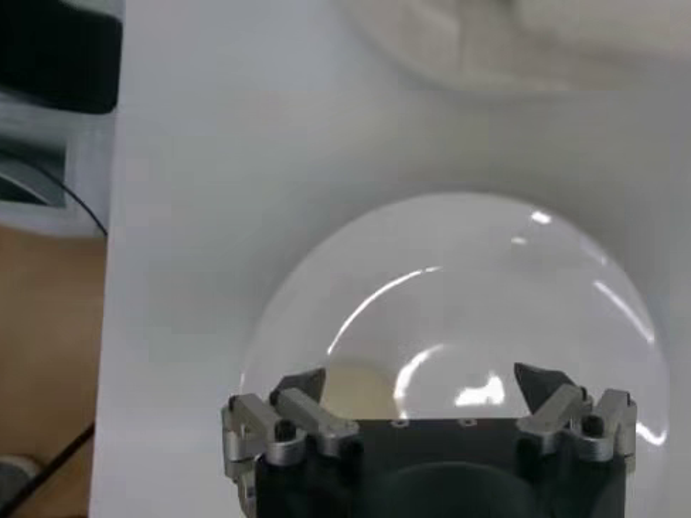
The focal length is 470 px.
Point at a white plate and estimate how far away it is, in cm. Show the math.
Pixel: (459, 286)
Edges: (298, 268), (668, 390)
Apparent size = √((668 − 298)² + (390 − 268)²) = 390 px
Real size ≈ 28.1 cm
Distance = focal length × real size ÷ apparent size = 470 × 28.1 ÷ 390 = 33.9 cm
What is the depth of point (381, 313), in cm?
33.9
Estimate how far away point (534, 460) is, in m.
0.147
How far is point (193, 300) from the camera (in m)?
0.337
